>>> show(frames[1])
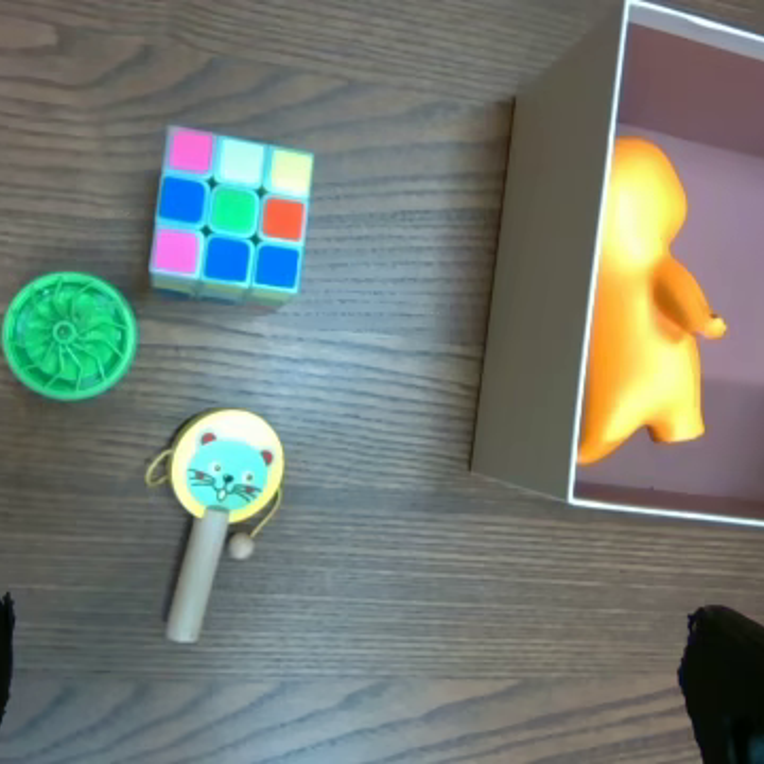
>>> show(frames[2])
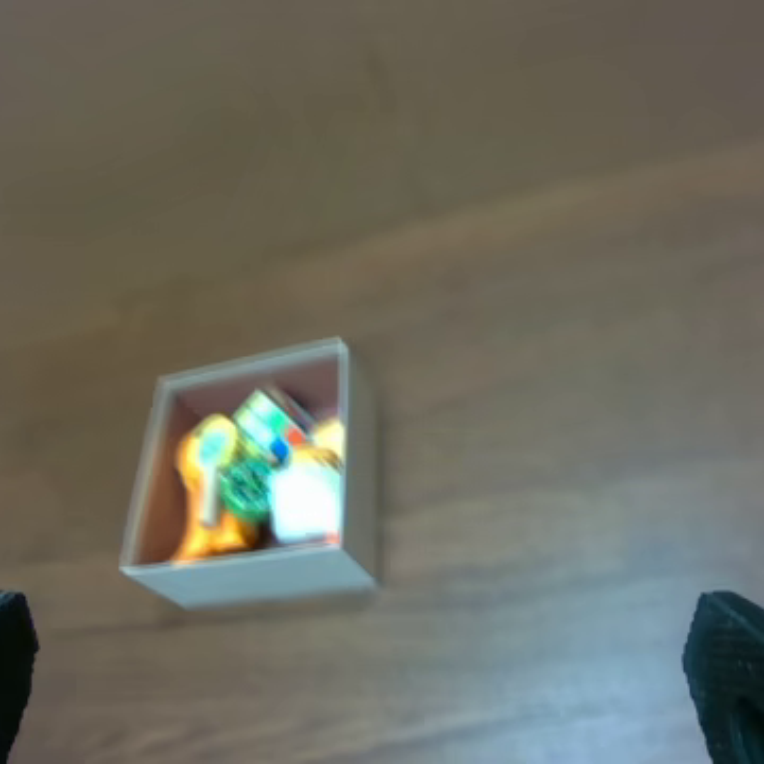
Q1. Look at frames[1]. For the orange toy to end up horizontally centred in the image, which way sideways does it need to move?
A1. Left

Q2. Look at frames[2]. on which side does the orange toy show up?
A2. Left

